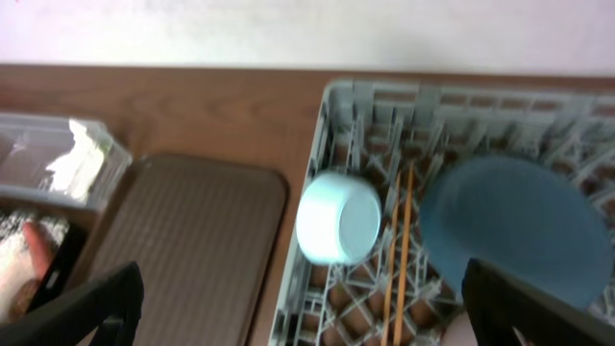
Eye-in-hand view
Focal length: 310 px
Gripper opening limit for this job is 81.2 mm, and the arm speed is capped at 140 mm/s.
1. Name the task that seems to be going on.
Loading or unloading a dish rack
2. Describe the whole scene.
A grey plastic rack on a brown wooden surface holds a white cup-like item, a dark-blue round dish and two thin brown sticks. To its left are a flat dark tray or mat and, at the edge, some containers with small items in them. Two dark gripper fingers show at the bottom corners, and a pale wall is at the top.
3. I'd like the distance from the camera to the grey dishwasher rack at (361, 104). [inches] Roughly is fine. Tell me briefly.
About 19 in.
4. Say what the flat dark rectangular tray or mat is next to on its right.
It is next to the grey plastic rack.
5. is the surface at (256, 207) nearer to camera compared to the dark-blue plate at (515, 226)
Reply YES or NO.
NO.
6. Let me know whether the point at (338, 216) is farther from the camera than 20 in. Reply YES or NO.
NO.
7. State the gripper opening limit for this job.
81.2 mm
